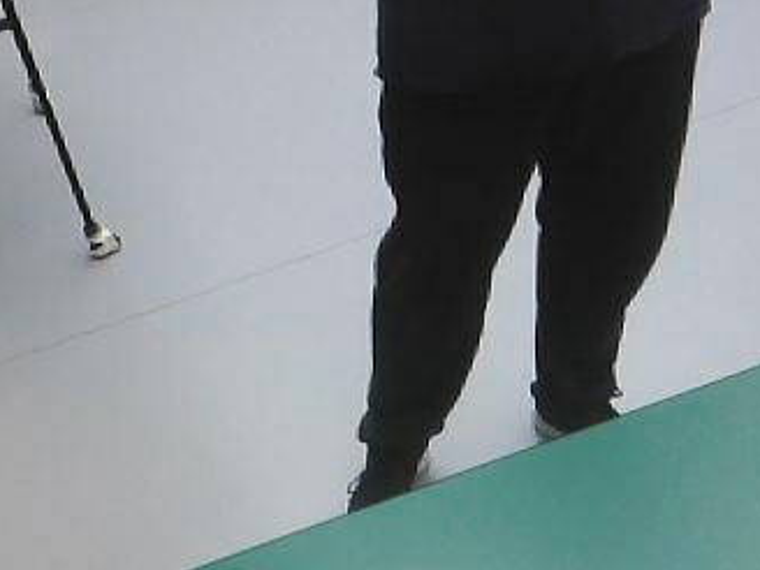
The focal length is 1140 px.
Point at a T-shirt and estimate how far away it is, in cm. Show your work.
Position in the image: (480, 17)
Edges: (381, 17), (700, 17)
Size in pixels = 700 - 381 = 319 px
True size ≈ 38.5 cm
Distance from the camera = focal length × true size / size in pixels = 1140 × 38.5 / 319 = 137.6 cm
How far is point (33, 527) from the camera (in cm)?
224.5
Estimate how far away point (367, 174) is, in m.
2.970
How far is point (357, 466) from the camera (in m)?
2.159
